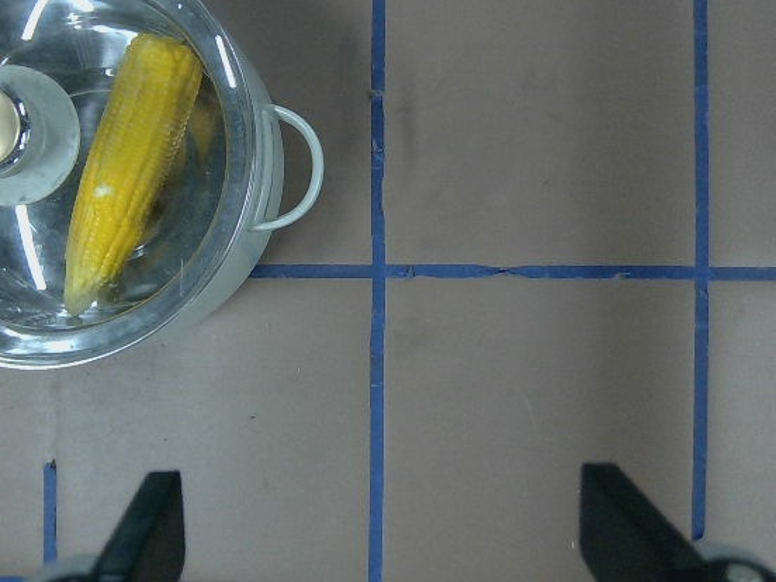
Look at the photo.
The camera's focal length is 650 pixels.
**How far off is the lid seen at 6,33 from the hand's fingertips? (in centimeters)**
38.3 cm

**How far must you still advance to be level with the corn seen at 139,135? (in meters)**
0.248 m

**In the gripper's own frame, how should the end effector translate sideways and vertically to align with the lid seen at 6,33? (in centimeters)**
Left 21.7 cm / up 16.3 cm

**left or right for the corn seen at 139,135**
Left

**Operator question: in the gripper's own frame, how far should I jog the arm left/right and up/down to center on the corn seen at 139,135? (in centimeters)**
Left 12.7 cm / up 9.7 cm

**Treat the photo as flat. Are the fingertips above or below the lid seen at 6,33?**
Below

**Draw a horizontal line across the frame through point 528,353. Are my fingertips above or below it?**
Below

